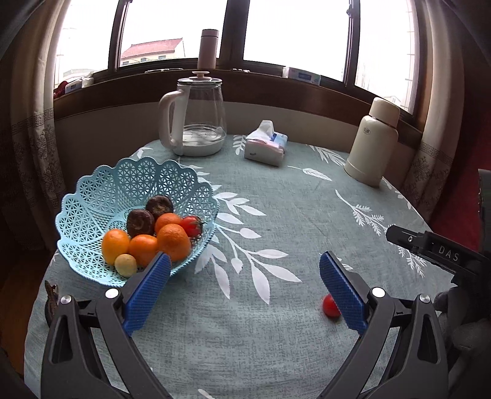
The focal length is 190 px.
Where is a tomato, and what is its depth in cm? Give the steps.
Pixel: (191, 225)
Edge pixels: (186, 216), (199, 235)
Apparent size = √((199 - 186)² + (235 - 216)²) = 23 px
Actual size ≈ 2.6 cm
Distance = focal length · actual size / apparent size = 190 · 2.6 / 23 = 21.5 cm
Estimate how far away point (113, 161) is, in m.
0.66
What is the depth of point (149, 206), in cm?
23.4
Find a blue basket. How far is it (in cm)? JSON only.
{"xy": [104, 197], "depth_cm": 23.3}
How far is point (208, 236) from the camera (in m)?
0.19
